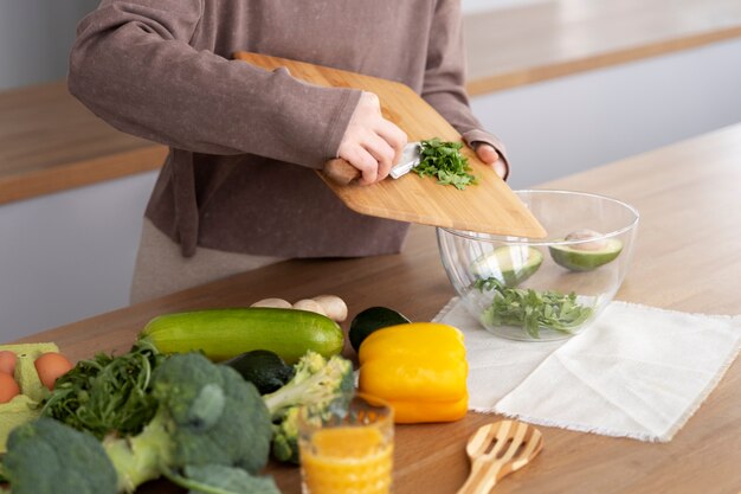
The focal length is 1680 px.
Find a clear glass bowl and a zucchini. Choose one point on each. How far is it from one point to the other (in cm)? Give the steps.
Clear glass bowl: pixel (543, 265), depth ≈ 164.1 cm
Zucchini: pixel (246, 333), depth ≈ 160.7 cm
Difference across the image ≈ 29.5 cm
Depth difference = 164.1 - 160.7 = 3.4 cm
Distance = sqrt(difference across the image^2 + depth difference^2) = sqrt(29.5^2 + 3.4^2) = 29.7 cm
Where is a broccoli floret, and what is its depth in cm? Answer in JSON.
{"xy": [195, 423], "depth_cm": 132.8}
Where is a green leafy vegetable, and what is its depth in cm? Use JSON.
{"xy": [107, 392], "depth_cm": 141.8}
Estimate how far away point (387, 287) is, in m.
1.87
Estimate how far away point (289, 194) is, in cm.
196.9
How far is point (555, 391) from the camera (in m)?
1.58
